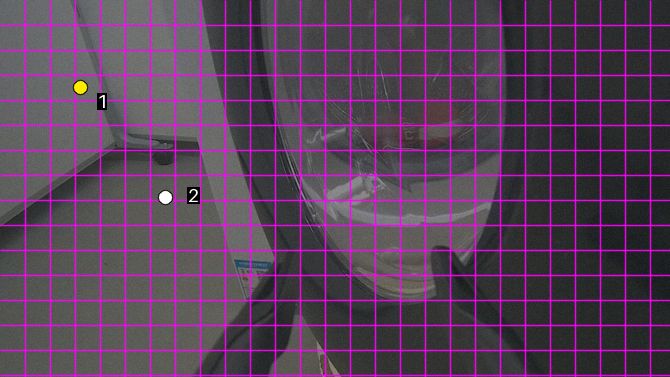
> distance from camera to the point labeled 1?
94.6 cm
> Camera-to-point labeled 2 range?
95.5 cm
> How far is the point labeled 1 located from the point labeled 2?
37.9 cm
